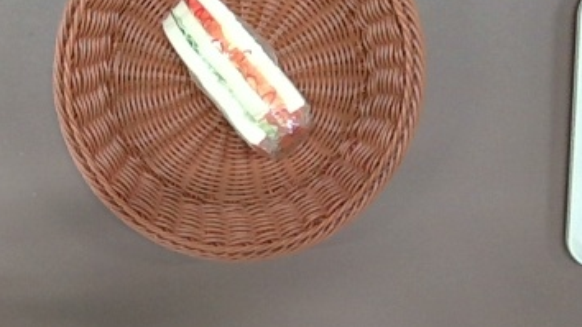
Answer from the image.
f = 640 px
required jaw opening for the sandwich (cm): 5.4
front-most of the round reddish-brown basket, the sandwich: sandwich
